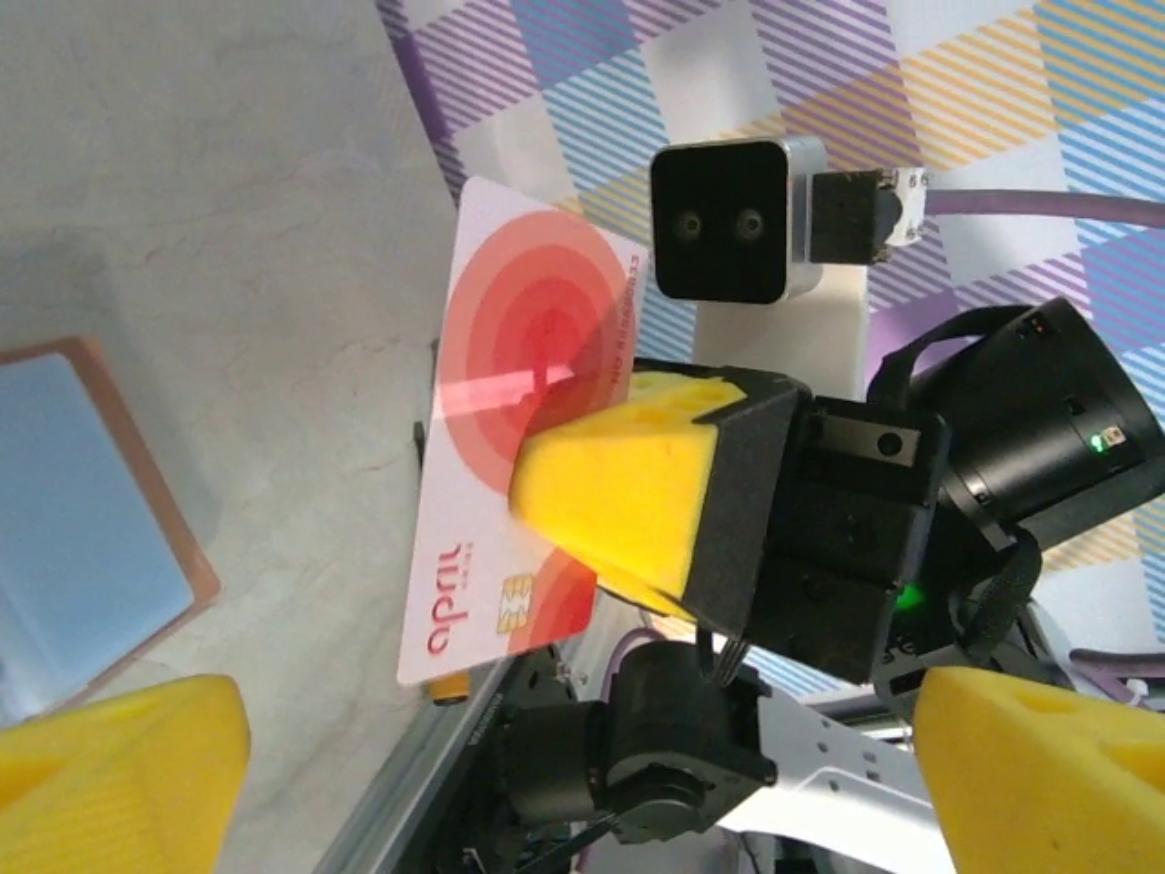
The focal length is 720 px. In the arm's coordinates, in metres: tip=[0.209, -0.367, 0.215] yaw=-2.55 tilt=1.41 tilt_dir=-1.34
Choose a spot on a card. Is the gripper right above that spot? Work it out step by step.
Card: pixel (536, 354)
Going straight down, the gripper lands: left of the picture
Gap right in the picture ~ -0.007 m, after correcting for the viewing angle (in raw pixels, the point is right of the landing spot)
Gap up in the picture ~ 0.064 m
Picture right, in the arm's axes = (cos(yaw), sin(yaw)) = (cos(-2.55), sin(-2.55)) = (-0.830, -0.558)
Picture up, in the arm's axes = (-sin(yaw), cos(yaw)) = (0.558, -0.830)
Move = gap right * picture right + gap up * picture up = -0.007 * (-0.830, -0.558) + 0.064 * (0.558, -0.830) = (0.042, -0.049) m
New position = tip + move = (0.209, -0.367) + (0.042, -0.049) = (0.251, -0.416) m
Length of the move = sqrt(0.042**2 + (-0.049)**2) = 0.065 m
Lined up (within 0.02 m)? 0.065 >= 0.02, so no
